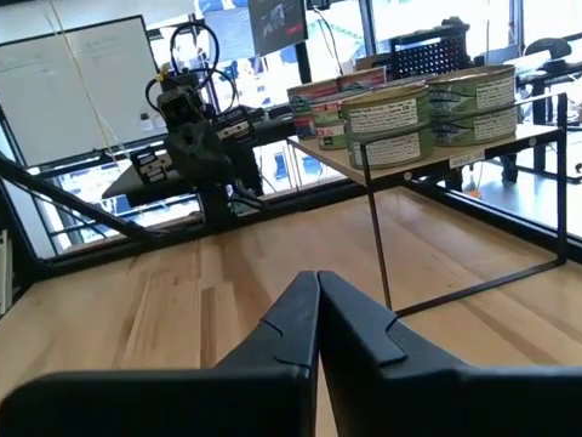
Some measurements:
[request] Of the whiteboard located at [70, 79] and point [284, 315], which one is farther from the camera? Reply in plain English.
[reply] When point [284, 315] and the whiteboard located at [70, 79] are compared by camera distance, the farther is the whiteboard located at [70, 79].
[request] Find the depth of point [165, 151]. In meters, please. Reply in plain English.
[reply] Point [165, 151] sits 0.594 m from the camera.
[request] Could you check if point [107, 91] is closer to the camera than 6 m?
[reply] yes
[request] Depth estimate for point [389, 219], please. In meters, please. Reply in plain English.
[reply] Looking through the camera, point [389, 219] is about 0.637 m away.
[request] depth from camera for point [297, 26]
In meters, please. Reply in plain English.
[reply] The distance from the camera to point [297, 26] is 1.145 m.
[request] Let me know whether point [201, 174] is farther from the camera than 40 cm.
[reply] yes
